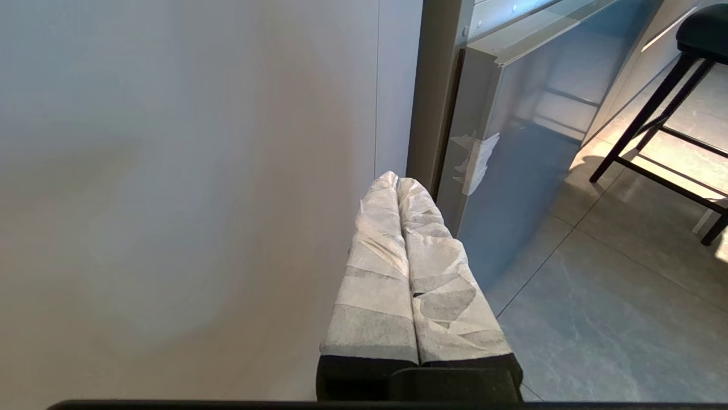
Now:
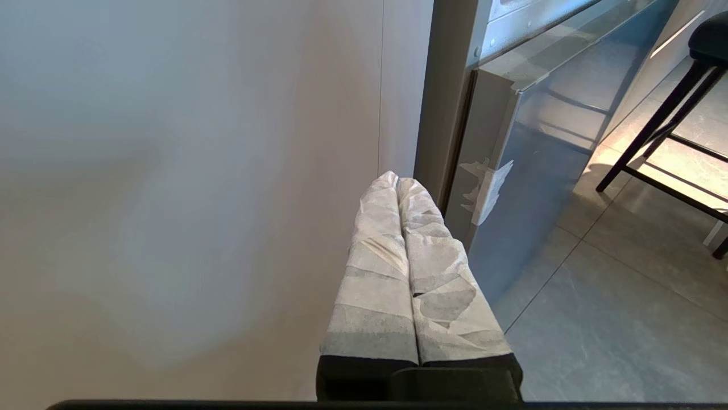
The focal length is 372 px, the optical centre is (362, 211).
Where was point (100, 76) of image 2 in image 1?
[146, 31]
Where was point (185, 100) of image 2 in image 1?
[210, 57]
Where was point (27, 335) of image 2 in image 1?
[78, 255]
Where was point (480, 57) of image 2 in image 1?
[468, 37]
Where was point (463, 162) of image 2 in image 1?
[454, 136]
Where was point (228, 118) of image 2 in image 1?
[245, 76]
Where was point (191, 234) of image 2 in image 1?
[211, 181]
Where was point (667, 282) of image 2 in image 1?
[656, 267]
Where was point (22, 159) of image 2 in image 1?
[84, 97]
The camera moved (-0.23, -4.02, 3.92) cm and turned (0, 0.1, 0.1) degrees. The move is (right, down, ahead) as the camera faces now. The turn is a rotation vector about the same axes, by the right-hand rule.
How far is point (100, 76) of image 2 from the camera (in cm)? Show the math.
Match in image 1: (146, 31)
Lens distortion: small
Corrected for the turn = (146, 31) rotated by (0, -0.1, -0.1) degrees = (145, 31)
Parallax in x = 145 - 100 = 45 px
Pixels from centre = 145 - 362 = -217 px
Depth = (focal length * move right - pixels from centre * move ahead) / parallax = (372 * (-0.23) - (-217) * 3.92) / 45 = (-85.56 - (-850.64)) / 45 = 765.08 / 45 = 17.0 cm
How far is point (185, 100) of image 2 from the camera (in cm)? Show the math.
Match in image 1: (210, 57)
Lens distortion: small
Corrected for the turn = (210, 57) rotated by (0, -0.1, -0.1) degrees = (209, 57)
Parallax in y = 57 - 100 = -43 px
Pixels from centre = 57 - 211 = -154 px
Depth = (focal length * move down - pixels from centre * move ahead) / parallax = (372 * (-4.02) - (-154) * 3.92) / (-43) = (-1495.44 - (-603.68)) / (-43) = -891.76 / (-43) = 20.7 cm
